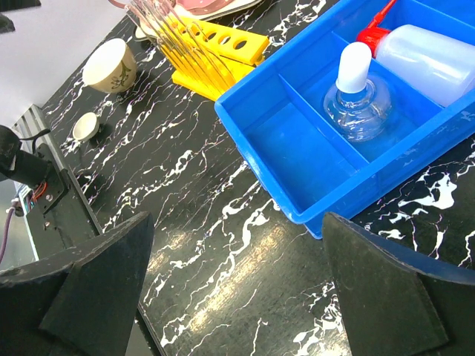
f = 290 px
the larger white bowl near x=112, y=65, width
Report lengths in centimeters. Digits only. 11.2
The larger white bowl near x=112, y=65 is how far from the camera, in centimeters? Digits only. 56.6
